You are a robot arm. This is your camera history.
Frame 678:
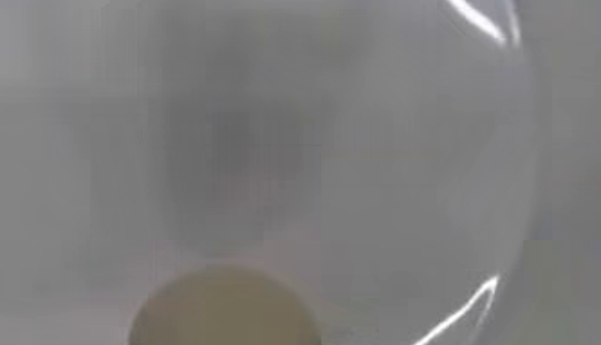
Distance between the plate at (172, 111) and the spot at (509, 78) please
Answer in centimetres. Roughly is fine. 17 centimeters
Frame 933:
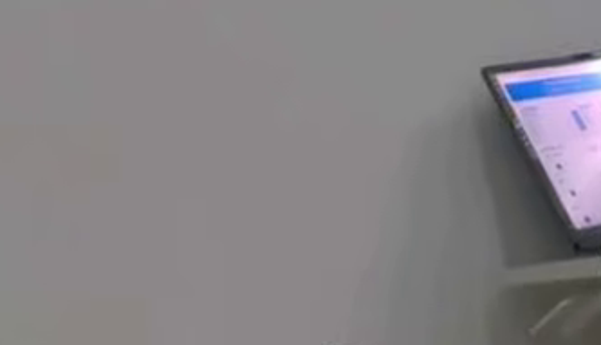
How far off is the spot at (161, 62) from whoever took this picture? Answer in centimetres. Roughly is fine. 70 centimeters
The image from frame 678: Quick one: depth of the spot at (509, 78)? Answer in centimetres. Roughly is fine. 32 centimeters
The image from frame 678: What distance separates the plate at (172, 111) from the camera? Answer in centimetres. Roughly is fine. 28 centimeters
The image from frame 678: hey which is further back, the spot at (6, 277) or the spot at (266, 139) The spot at (266, 139)
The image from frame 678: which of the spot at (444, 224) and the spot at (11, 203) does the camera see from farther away The spot at (444, 224)
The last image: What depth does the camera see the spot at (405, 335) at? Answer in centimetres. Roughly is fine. 70 centimeters
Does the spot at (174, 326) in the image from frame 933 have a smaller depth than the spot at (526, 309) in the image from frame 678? No
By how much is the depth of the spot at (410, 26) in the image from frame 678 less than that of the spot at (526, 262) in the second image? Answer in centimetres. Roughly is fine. 45 centimeters
